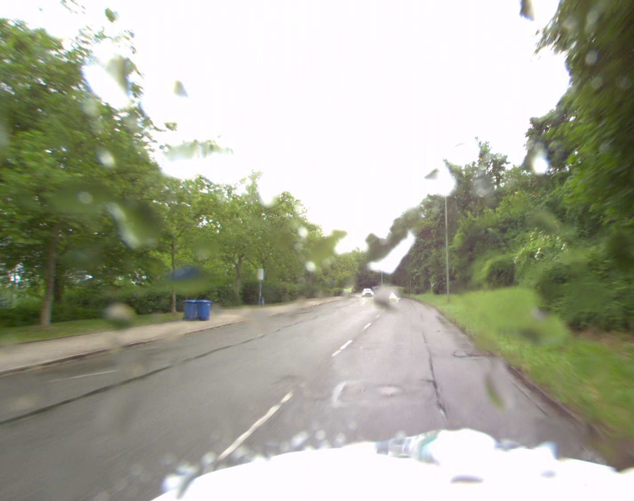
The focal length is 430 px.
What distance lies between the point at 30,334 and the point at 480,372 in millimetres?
16430

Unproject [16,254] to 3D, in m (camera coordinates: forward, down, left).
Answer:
(21.77, 0.29, 12.53)

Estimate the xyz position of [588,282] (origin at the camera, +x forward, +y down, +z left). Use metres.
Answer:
(9.25, 0.72, -6.55)

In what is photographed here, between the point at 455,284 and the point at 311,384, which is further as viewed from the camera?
the point at 455,284

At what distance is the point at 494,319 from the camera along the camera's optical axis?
12.8 metres

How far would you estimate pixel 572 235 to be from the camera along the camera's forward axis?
2306 centimetres

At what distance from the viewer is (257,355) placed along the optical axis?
413 inches

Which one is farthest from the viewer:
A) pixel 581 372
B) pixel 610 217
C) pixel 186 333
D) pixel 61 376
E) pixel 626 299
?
pixel 186 333

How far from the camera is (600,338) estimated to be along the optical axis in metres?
7.53

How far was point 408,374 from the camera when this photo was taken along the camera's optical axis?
712 centimetres

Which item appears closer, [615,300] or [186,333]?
[615,300]

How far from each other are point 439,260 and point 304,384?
42557mm

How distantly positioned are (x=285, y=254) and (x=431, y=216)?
975 inches

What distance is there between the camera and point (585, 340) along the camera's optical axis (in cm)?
734

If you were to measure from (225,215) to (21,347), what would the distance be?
13.9 m

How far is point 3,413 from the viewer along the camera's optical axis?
256 inches

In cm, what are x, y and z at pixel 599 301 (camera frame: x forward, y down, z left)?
(834, 109, -619)

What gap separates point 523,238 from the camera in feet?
117

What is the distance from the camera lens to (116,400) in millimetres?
6854

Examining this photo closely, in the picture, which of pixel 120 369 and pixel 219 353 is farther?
pixel 219 353

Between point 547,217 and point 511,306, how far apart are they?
18446 millimetres

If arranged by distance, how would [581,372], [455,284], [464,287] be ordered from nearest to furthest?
1. [581,372]
2. [464,287]
3. [455,284]

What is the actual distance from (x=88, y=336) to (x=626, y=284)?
17534 millimetres
